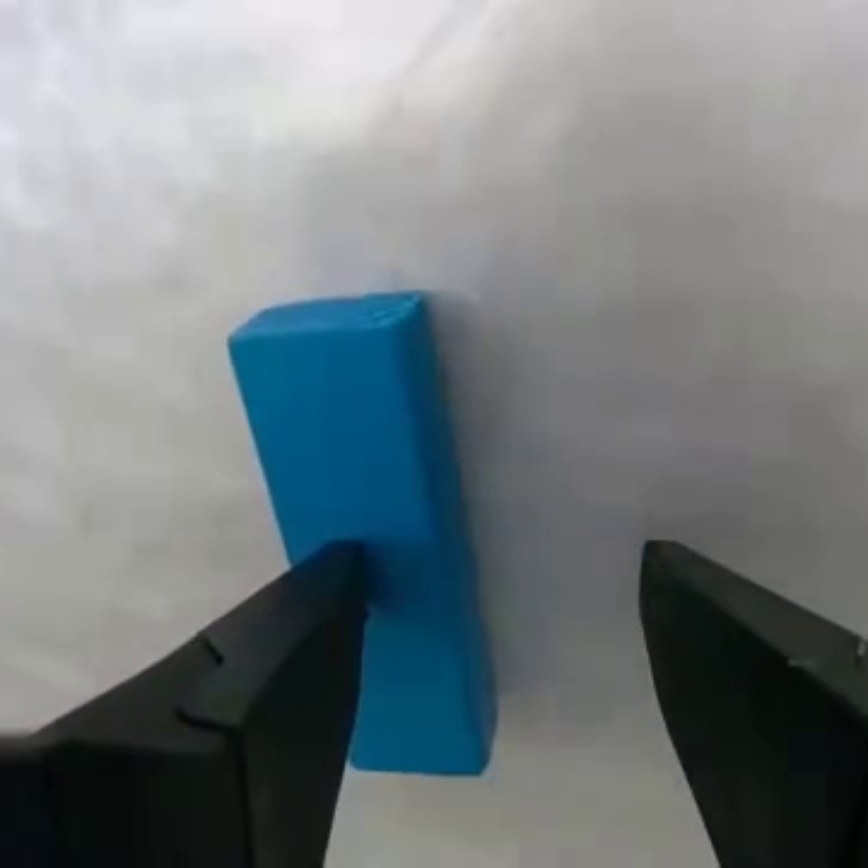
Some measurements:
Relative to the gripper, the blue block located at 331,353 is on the left.
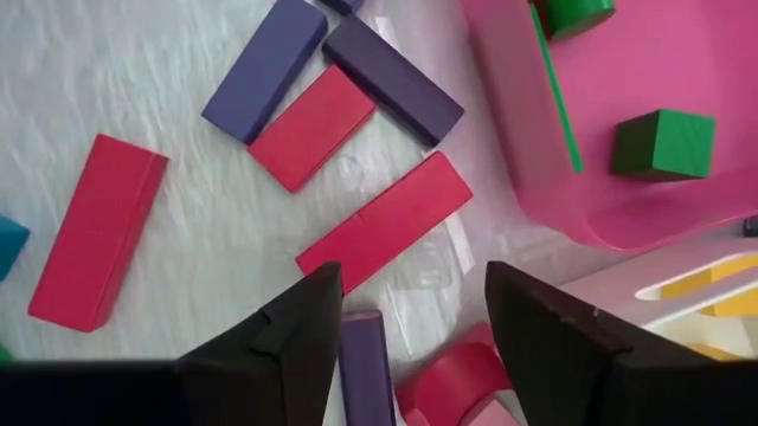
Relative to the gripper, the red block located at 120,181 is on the left.
